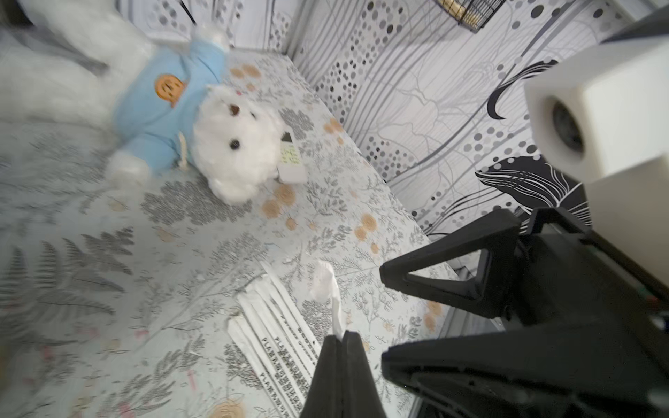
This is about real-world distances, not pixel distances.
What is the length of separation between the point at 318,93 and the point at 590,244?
69.2 centimetres

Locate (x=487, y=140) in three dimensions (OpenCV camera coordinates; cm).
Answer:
(30.5, -13.5, 48.4)

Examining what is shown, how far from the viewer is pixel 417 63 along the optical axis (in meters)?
0.521

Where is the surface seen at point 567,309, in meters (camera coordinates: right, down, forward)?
(0.094, 0.038, 0.097)

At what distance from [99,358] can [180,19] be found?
0.533 metres

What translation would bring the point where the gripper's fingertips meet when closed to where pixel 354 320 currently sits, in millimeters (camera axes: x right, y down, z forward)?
(24, 110, 270)

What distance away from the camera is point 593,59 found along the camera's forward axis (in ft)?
0.216

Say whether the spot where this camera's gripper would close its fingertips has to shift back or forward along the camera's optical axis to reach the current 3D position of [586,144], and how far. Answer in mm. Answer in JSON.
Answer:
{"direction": "back", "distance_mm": 29}

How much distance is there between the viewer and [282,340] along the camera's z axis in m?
0.291

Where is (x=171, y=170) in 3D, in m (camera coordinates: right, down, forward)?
(-0.231, -0.051, 0.324)

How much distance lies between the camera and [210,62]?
0.306m

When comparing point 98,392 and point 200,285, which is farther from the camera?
point 200,285

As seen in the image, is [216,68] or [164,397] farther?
[216,68]

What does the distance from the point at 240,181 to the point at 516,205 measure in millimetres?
535

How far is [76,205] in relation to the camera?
0.253m

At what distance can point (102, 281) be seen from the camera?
0.236m

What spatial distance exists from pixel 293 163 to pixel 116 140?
0.242 m

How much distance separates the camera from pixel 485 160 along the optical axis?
1.640 ft

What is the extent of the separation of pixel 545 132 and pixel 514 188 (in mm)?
498

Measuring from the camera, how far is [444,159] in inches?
21.57

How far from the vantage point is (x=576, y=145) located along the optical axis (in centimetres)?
7.4

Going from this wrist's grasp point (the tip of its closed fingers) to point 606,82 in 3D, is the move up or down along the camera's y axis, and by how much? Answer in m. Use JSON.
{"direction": "up", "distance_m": 0.080}

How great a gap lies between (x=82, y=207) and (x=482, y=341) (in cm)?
37.4

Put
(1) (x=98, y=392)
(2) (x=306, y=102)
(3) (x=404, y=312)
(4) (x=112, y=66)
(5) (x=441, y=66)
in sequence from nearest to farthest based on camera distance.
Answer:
1. (1) (x=98, y=392)
2. (4) (x=112, y=66)
3. (3) (x=404, y=312)
4. (5) (x=441, y=66)
5. (2) (x=306, y=102)

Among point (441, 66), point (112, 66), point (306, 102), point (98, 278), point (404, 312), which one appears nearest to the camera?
point (98, 278)

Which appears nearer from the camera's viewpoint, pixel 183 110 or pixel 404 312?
pixel 183 110

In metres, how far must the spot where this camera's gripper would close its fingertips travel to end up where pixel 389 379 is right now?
0.029
